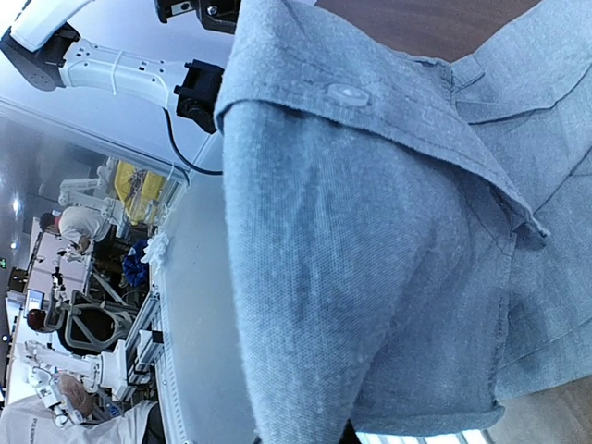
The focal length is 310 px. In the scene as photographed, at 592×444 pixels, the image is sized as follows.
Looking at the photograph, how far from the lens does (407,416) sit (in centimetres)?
10.4

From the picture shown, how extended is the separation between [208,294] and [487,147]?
440mm

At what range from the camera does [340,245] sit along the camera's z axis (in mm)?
77

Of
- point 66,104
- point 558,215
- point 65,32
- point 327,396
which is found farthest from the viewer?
point 66,104

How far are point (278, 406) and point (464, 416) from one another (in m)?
0.11

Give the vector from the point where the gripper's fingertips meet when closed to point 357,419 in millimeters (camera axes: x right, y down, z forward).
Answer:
(19, 18, 5)

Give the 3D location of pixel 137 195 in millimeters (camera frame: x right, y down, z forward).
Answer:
(-486, -73, 848)

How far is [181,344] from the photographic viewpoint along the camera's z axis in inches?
20.54

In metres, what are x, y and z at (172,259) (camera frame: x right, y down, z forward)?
(-0.292, 0.090, 0.673)

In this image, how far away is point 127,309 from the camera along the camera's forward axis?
8.392 feet

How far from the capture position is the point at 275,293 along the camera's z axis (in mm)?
71

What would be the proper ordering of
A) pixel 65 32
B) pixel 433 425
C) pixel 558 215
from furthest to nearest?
1. pixel 65 32
2. pixel 558 215
3. pixel 433 425

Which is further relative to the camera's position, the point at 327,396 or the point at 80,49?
the point at 80,49

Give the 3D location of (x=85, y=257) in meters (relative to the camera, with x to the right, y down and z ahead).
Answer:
(-2.588, 0.451, 3.149)

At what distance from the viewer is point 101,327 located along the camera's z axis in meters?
1.94

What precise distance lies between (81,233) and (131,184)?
264.7 centimetres

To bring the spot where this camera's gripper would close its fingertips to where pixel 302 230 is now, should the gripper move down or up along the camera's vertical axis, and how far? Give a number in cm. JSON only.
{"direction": "up", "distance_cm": 5.2}

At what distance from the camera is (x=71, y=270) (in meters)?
2.98

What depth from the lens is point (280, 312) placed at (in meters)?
0.07

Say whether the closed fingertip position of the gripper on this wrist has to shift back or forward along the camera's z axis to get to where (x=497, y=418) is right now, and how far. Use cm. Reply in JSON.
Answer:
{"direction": "forward", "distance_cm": 2.9}

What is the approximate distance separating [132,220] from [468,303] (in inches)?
37.14

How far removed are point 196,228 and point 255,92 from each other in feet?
1.81

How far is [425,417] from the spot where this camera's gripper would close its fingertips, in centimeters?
6.0

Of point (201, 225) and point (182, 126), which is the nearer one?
point (201, 225)

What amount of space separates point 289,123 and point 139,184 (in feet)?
2.99

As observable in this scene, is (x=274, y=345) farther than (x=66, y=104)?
No

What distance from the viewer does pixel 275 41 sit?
88 millimetres
